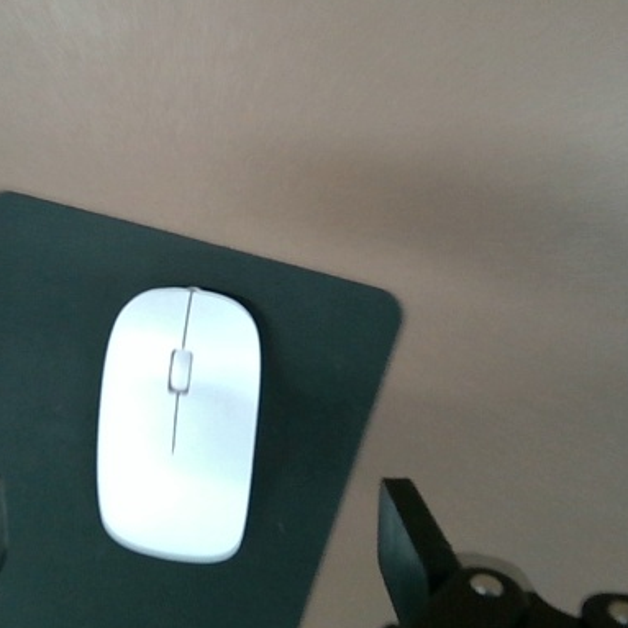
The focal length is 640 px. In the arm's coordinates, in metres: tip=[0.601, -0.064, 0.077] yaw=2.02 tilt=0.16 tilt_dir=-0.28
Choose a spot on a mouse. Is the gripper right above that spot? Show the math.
Mouse: at (177, 422)
Going straight down, the gripper lands at: (221, 412)
Error right in the image ≈ -0.016 m
Error up in the image ≈ -0.003 m
Image right, in the arm's axes = (cos(yaw), sin(yaw)) = (cos(2.02), sin(2.02)) = (-0.434, 0.901)
Image up, in the arm's axes = (-sin(yaw), cos(yaw)) = (-0.901, -0.434)
Move = error right · image right + error up · image up = -0.016 · (-0.434, 0.901) + (-0.003) · (-0.901, -0.434) = (0.010, -0.013) m
Target = tip + move = (0.601, -0.064) + (0.010, -0.013) = (0.611, -0.077) m
Distance to move = √(0.010² + (-0.013)²) = 0.016 m
Lined up (within 0.02 m)? 0.016 < 0.02, so yes
